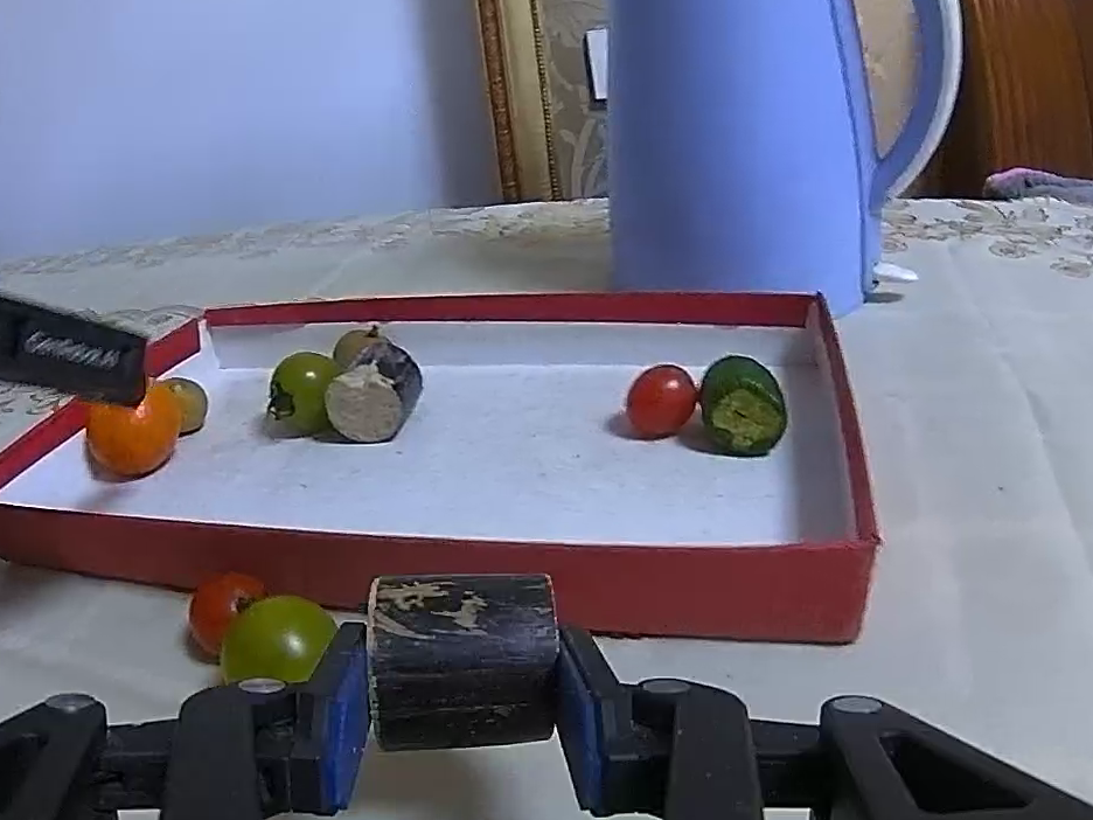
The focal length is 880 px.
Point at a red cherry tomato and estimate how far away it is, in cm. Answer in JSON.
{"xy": [661, 398], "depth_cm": 32.0}
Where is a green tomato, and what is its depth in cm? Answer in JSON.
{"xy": [279, 636], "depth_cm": 21.3}
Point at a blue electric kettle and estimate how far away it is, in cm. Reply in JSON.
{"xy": [746, 172], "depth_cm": 40.1}
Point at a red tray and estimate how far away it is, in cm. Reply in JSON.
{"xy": [513, 466], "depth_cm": 32.7}
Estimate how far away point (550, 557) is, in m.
0.227
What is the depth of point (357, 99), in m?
1.121
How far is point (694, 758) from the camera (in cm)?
8.0
